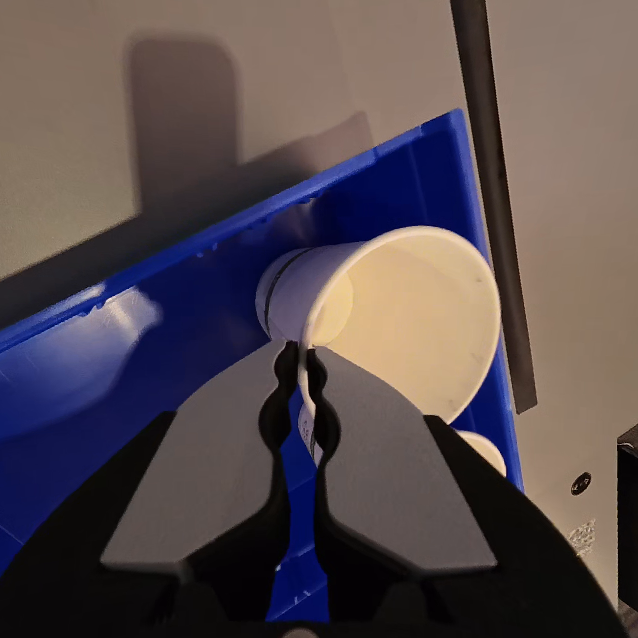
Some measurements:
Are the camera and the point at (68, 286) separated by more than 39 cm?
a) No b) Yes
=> a
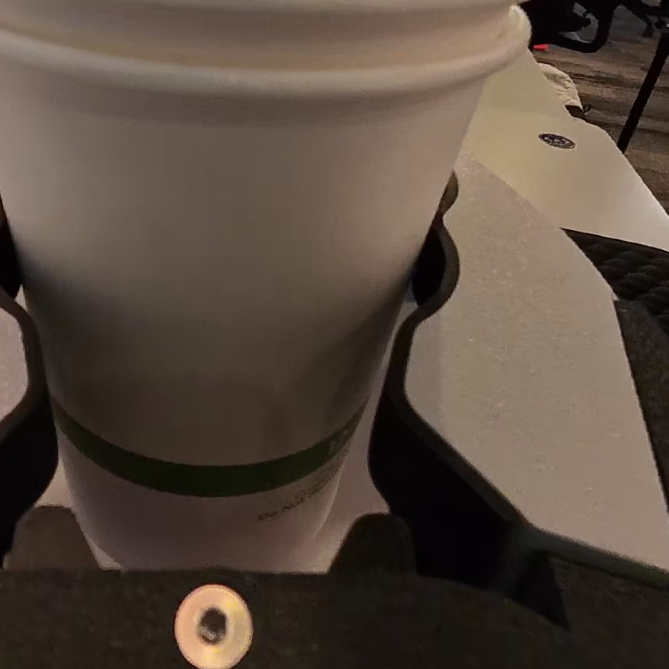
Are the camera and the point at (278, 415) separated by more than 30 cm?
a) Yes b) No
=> b
